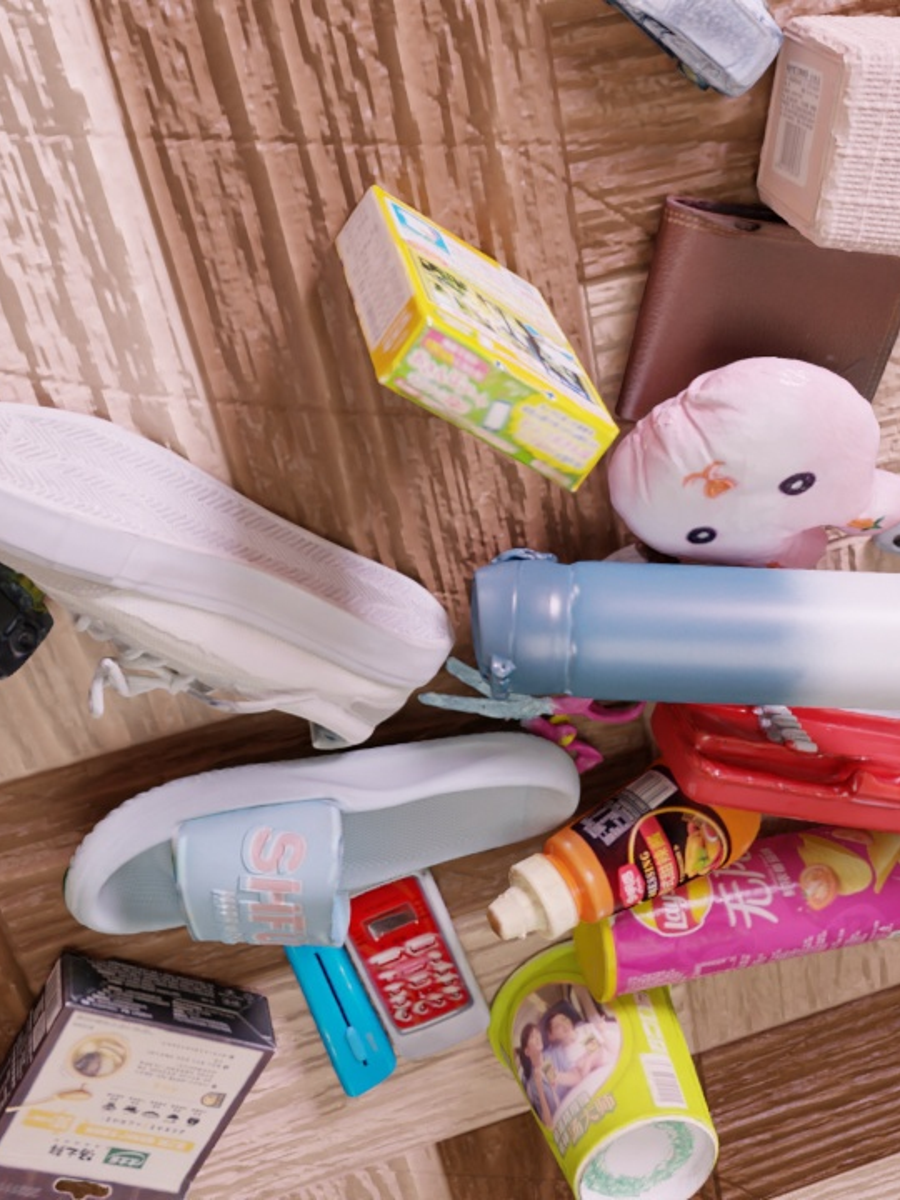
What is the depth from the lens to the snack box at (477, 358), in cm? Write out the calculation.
Edges: (336, 252), (618, 433)
Actual size parallel to the image plane ≈ 12.8 cm
Size in pixels = sqrt((618 - 336)^2 + (433 - 252)^2) = 335 px
Focal length ≈ 1530 px
Depth = focal length * actual size / size in pixels = 1530 * 12.8 / 335 = 58.5 cm
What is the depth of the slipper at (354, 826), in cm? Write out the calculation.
Edges: (64, 881), (572, 813)
Actual size parallel to the image plane ≈ 24.2 cm
Size in pixels = sqrt((572 - 64)^2 + (881 - 813)^2) = 513 px
Depth = focal length * actual size / size in pixels = 1530 * 24.2 / 513 = 72.2 cm
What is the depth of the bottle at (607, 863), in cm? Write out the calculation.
Edges: (500, 938), (757, 813)
Actual size parallel to the image plane ≈ 14.4 cm
Size in pixels = sqrt((757 - 500)^2 + (938 - 813)^2) = 286 px
Depth = focal length * actual size / size in pixels = 1530 * 14.4 / 286 = 77.0 cm
